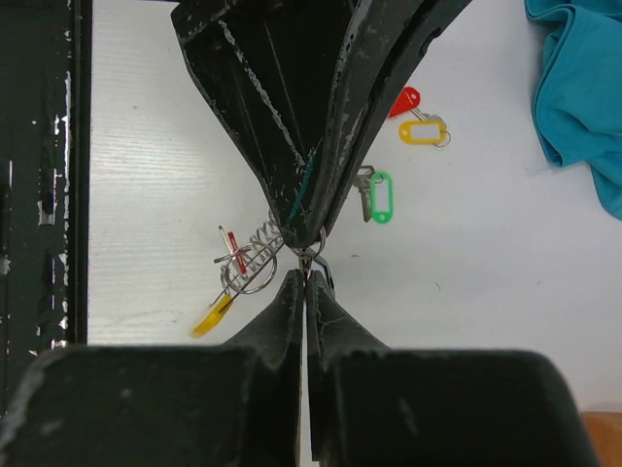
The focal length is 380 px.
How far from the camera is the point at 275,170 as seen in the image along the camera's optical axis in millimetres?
131

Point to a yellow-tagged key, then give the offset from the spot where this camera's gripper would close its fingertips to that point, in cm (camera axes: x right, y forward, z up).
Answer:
[425,129], offset (11.3, 22.0, 11.9)

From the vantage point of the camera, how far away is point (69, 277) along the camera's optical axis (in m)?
0.291

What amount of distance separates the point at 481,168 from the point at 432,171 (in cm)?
5.6

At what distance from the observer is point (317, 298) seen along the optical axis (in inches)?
4.36

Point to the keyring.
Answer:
(250,269)

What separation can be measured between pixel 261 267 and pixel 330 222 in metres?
0.197

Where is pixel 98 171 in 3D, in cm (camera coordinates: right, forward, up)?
(-17.0, 30.1, 5.0)

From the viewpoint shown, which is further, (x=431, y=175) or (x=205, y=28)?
(x=431, y=175)

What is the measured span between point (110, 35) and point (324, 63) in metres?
0.291

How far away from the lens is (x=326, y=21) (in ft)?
0.316

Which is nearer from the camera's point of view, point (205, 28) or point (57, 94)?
point (205, 28)

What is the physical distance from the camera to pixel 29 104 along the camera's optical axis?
0.289 metres

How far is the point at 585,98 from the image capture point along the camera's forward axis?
383mm

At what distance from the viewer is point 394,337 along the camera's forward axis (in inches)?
13.81

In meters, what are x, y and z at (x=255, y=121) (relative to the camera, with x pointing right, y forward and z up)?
(-0.019, 0.126, 0.038)

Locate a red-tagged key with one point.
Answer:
(404,101)

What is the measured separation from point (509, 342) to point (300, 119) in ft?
1.194

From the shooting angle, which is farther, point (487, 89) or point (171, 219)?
point (487, 89)

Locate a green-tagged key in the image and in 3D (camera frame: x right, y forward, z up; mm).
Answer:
(378,199), at (63, 354, 32)

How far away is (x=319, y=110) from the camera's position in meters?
0.109
